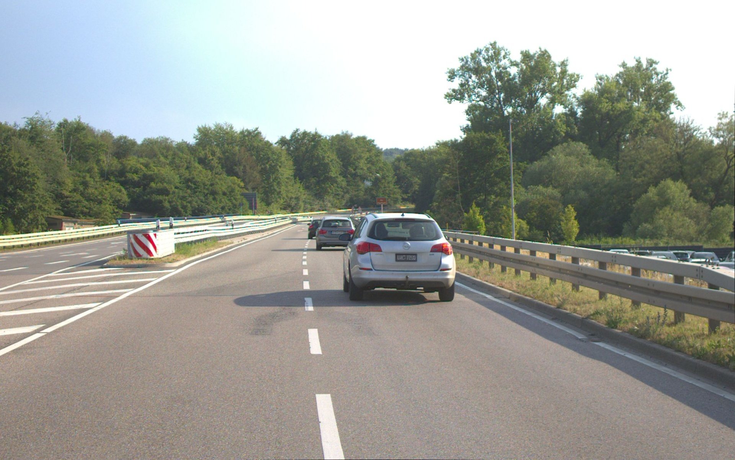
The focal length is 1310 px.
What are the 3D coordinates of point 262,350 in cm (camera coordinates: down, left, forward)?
(137, 113, 1441)

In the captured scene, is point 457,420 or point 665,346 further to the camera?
point 665,346

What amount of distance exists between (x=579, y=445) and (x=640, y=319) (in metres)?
8.25

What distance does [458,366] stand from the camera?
13112 mm

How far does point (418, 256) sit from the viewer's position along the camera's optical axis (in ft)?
67.6

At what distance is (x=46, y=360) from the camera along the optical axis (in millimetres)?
13383

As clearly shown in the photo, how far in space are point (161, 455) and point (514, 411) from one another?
311 cm

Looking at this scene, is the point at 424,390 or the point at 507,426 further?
the point at 424,390

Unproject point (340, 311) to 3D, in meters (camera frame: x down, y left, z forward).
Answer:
(1.31, 0.39, 20.21)

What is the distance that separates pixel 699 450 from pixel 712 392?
2934 millimetres

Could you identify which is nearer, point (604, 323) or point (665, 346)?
point (665, 346)

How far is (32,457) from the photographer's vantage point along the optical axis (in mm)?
8307

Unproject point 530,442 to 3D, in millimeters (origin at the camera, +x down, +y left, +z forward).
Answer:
(1451, -1116, 8846)

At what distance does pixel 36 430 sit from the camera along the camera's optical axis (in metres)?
9.31

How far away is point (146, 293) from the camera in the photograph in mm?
24457

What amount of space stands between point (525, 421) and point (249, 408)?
2.21 m

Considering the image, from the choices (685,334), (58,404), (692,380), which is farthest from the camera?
(685,334)

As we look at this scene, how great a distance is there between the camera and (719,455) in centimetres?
849

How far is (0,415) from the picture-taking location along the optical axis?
31.9 ft

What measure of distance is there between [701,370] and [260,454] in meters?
5.68

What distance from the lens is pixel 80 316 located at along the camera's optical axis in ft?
61.7

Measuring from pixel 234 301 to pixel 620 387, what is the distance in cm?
1140

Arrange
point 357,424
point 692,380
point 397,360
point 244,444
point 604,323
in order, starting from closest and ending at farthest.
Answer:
point 244,444, point 357,424, point 692,380, point 397,360, point 604,323
